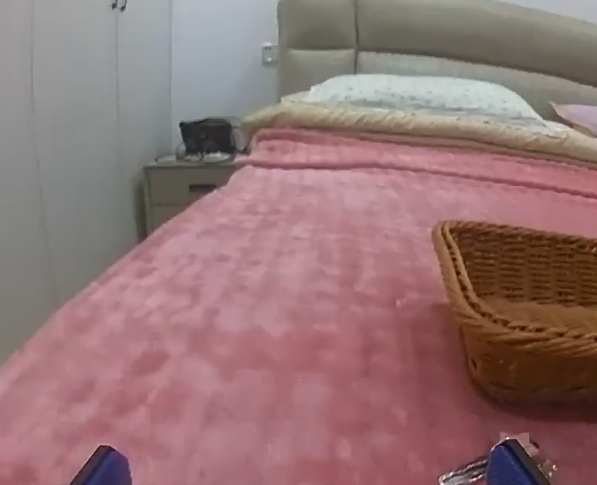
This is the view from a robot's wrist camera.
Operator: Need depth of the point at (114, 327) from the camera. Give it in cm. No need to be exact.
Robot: 33 centimeters
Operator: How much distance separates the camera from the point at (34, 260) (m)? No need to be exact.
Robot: 1.19 meters
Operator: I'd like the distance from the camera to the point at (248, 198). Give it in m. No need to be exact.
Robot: 0.71 meters
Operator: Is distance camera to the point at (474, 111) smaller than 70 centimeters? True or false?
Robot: False
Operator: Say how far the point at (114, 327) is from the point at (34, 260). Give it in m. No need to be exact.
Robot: 1.06 meters
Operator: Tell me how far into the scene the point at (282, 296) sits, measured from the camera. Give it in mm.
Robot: 377 millimeters
